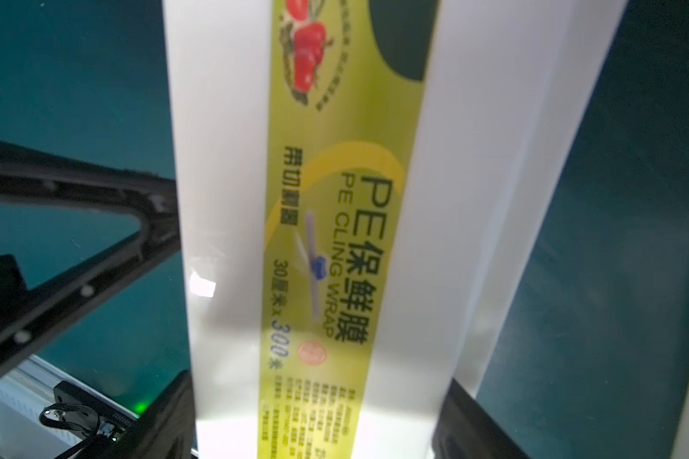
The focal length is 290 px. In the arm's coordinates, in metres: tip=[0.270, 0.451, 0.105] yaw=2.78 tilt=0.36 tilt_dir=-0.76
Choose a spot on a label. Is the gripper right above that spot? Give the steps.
Label: at (353, 29)
Going straight down, the gripper lands at: (306, 395)
Gap right in the image ≈ 0.012 m
Gap up in the image ≈ 0.093 m
Image right, in the arm's axes = (cos(yaw), sin(yaw)) = (cos(2.78), sin(2.78)) = (-0.935, 0.354)
Image up, in the arm's axes = (-sin(yaw), cos(yaw)) = (-0.354, -0.935)
Move = gap right * image right + gap up * image up = 0.012 * (-0.935, 0.354) + 0.093 * (-0.354, -0.935) = (-0.044, -0.083) m
Goal = tip + move = (0.270, 0.451) + (-0.044, -0.083) = (0.226, 0.368) m
Distance to move = sqrt((-0.044)^2 + (-0.083)^2) = 0.094 m
Lined up (within 0.02 m)? 0.094 >= 0.02, so no
